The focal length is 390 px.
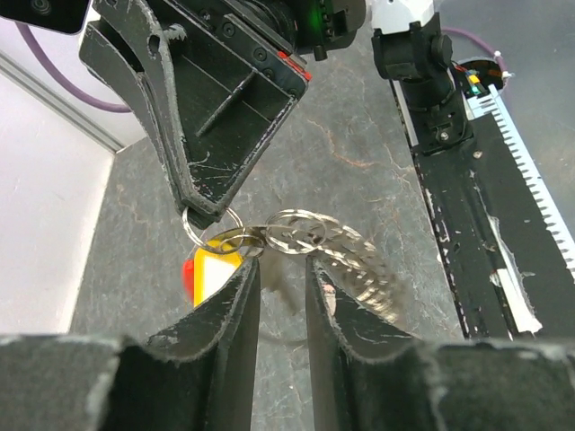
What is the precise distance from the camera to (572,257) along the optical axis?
1.307ft

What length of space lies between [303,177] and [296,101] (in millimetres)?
459

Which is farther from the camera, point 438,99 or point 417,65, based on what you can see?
point 438,99

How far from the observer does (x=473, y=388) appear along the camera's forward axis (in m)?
0.031

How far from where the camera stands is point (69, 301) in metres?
0.794

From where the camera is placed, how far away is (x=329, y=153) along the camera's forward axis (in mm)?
639

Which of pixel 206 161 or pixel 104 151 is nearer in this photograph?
pixel 206 161

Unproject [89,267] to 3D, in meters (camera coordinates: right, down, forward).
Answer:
(-0.423, 0.110, 0.822)

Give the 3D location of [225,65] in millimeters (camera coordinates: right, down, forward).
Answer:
(-29, -69, 180)

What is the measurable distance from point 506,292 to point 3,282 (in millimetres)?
813

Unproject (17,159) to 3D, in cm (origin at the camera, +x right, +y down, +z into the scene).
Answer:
(-56.1, -11.7, 79.8)

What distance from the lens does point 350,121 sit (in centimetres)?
64.9

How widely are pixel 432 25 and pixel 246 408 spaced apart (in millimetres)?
490

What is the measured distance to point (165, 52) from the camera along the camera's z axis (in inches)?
6.20

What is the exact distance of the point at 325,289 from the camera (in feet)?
0.358

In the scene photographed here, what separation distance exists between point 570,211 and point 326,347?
452 millimetres

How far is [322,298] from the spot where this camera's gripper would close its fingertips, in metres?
0.048

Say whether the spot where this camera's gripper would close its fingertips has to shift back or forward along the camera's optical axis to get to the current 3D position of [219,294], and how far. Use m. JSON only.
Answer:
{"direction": "back", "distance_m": 0.044}

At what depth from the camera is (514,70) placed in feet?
1.771

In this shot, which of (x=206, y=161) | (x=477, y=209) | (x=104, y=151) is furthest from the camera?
(x=104, y=151)

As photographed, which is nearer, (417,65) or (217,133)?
(217,133)

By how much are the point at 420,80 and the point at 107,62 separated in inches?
17.15

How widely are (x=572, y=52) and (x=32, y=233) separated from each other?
97.0 cm

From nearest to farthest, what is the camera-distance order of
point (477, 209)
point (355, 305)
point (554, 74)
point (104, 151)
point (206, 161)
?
point (355, 305) → point (206, 161) → point (477, 209) → point (554, 74) → point (104, 151)

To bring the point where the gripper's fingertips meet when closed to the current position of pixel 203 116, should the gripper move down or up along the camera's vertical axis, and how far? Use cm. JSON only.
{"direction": "up", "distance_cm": 6.0}

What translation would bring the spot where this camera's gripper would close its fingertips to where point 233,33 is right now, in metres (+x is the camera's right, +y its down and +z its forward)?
(-0.022, -0.102, 0.027)

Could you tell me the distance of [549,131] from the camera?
474mm
